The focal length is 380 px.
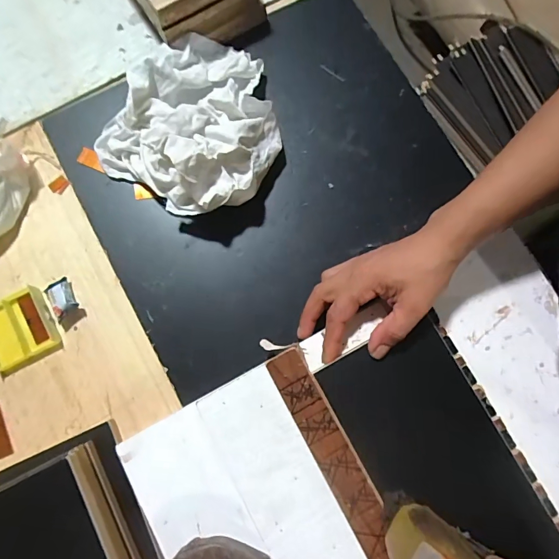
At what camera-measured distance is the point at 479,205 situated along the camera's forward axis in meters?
0.30

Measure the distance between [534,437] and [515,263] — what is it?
0.541 feet

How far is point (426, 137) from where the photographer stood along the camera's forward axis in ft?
1.36

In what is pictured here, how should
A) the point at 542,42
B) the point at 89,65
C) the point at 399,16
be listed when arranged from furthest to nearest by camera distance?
the point at 399,16 > the point at 542,42 > the point at 89,65

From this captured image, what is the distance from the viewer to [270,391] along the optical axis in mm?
337

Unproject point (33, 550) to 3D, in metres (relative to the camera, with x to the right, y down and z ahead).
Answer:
(-0.328, 0.361, 0.509)

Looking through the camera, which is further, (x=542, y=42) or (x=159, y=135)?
(x=542, y=42)

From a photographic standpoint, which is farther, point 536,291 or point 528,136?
point 536,291

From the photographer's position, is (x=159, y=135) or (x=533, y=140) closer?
(x=533, y=140)

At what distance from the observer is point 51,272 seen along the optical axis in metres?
0.39

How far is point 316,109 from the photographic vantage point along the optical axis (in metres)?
0.42

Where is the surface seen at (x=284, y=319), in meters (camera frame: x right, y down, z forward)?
(0.005, 0.041, 0.384)

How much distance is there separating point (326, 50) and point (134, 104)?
0.22 meters

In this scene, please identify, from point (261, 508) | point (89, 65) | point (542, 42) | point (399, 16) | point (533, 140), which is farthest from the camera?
point (399, 16)

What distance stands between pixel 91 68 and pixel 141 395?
35.4cm

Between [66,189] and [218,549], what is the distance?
14.52 inches

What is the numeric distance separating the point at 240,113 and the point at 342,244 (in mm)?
173

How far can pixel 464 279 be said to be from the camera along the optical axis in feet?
1.22

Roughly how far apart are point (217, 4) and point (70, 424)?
440 millimetres

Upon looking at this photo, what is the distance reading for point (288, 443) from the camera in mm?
331

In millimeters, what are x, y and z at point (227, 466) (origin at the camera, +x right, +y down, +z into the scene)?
(-45, 164, 336)

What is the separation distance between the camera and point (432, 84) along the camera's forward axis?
39.81 inches

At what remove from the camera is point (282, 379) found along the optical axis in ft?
1.06
